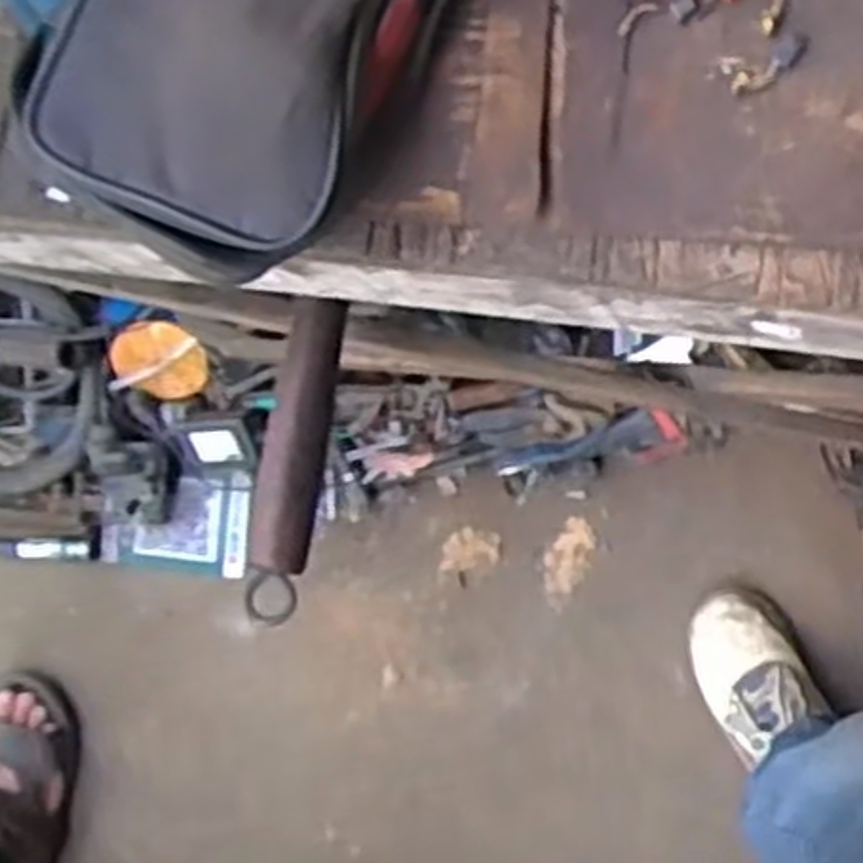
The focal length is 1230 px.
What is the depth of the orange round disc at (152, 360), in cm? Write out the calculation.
Edges: (108, 358), (209, 358)
Physical size ≈ 10.4 cm
Size in pixels = 209 − 108 = 101 px
Distance from the camera = focal length × physical size ÷ size in pixels = 1230 × 10.4 ÷ 101 = 126.7 cm
